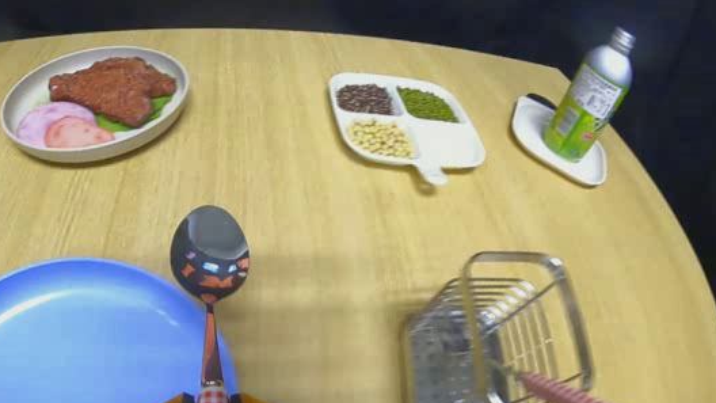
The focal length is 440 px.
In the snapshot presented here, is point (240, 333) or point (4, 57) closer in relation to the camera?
point (240, 333)

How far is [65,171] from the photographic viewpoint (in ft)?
1.106

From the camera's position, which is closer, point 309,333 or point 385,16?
point 309,333

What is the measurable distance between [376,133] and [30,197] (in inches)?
13.09

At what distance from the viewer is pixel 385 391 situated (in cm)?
26.5

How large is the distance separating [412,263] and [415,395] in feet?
0.401

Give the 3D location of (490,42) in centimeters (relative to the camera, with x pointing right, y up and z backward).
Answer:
(26.8, 33.0, -76.3)

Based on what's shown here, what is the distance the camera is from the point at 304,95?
1.612 feet

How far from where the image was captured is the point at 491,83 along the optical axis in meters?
0.611

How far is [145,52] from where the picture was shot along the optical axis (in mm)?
454

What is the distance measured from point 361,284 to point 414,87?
1.004 feet

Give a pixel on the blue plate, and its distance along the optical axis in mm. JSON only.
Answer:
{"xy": [40, 368], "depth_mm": 207}

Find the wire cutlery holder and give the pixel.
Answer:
[498,342]

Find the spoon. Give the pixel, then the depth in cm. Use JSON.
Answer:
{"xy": [212, 285], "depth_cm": 18.5}

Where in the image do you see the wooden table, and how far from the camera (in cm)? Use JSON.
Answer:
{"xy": [282, 257], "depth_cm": 32.7}

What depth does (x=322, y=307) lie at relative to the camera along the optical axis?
0.302 m

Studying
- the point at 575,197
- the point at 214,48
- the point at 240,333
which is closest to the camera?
the point at 240,333

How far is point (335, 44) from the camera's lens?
608 mm

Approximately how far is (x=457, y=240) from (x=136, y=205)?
0.892 ft

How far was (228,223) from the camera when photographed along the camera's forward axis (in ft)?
0.670

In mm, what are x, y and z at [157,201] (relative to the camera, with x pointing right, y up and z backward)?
(-163, 1, -338)
